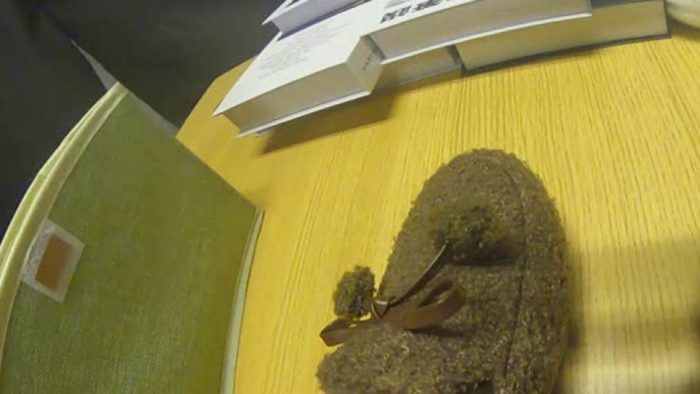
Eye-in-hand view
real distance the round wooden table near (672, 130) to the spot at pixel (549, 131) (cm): 7
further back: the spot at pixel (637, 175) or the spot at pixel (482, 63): spot at pixel (482, 63)
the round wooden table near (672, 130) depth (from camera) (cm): 19
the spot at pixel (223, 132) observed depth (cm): 56
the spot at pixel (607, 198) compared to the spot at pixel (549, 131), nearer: spot at pixel (607, 198)
